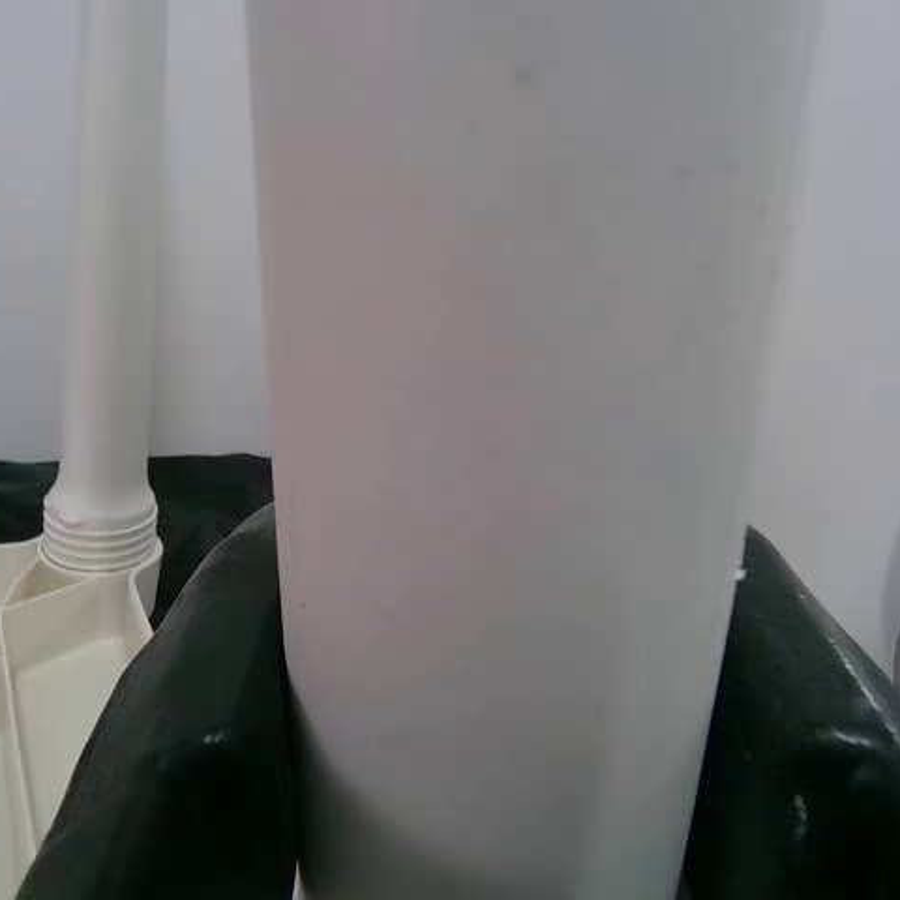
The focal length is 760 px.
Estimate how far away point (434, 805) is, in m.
0.06
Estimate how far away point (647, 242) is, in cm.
5.4
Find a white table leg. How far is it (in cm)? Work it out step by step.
Pixel: (527, 432)
Opposite edges: (276, 450), (749, 450)
Size in the image = 749 - 276 = 473 px
Actual size ≈ 3.5 cm
Distance from the camera = focal length · actual size / size in the image = 760 · 3.5 / 473 = 5.6 cm
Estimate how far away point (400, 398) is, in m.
0.05
